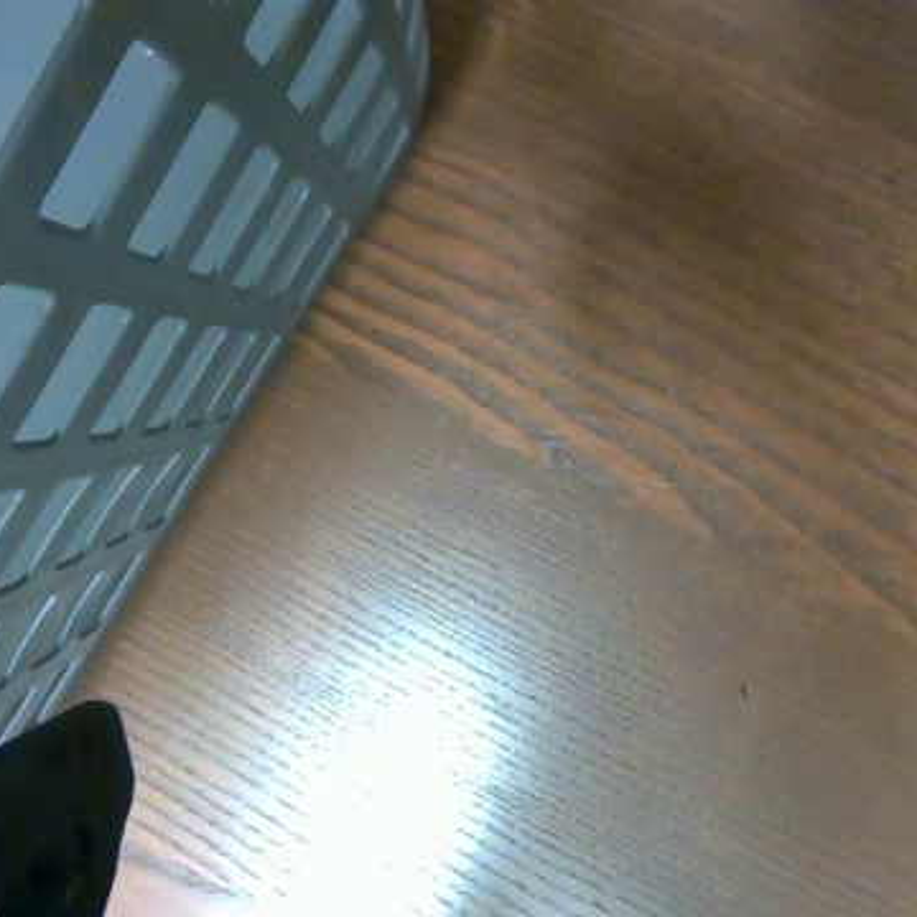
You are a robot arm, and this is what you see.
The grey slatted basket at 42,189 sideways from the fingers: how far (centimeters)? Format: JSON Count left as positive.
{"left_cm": 6.7}

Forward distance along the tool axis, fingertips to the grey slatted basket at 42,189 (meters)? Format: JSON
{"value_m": 0.050}

